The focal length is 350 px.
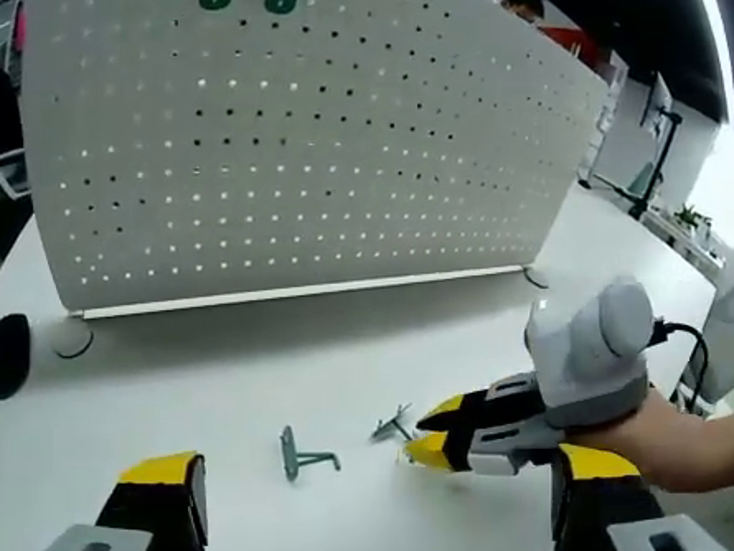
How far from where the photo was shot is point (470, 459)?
7.89 inches

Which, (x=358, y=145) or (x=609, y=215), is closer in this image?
(x=358, y=145)

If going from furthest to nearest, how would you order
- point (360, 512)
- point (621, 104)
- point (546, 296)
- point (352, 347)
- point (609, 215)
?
point (621, 104)
point (609, 215)
point (546, 296)
point (352, 347)
point (360, 512)

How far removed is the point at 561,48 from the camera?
0.33 meters

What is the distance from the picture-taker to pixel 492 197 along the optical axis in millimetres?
446

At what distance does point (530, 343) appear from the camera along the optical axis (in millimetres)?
172

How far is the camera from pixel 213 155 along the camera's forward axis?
26.8cm

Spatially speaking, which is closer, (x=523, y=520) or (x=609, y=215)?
(x=523, y=520)

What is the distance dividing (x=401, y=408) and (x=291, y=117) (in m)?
0.27

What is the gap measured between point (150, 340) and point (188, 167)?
0.563 feet

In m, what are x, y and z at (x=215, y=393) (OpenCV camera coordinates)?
(-0.134, 0.102, 0.273)

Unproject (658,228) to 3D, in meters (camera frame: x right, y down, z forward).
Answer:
(2.660, -0.473, 2.347)

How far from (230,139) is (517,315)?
429 millimetres

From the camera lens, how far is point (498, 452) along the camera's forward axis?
0.19 m

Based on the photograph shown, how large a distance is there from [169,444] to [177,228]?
19.1cm

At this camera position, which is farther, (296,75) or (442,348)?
(442,348)

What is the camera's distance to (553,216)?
54.2cm

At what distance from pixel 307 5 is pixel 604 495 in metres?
0.33

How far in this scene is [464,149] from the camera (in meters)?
0.38

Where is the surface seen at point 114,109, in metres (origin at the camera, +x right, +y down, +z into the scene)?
(-0.201, -0.134, 0.201)

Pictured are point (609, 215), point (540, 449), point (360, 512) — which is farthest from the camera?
point (609, 215)

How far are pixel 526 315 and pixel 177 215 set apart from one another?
468 millimetres

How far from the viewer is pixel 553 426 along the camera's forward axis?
16.8 cm
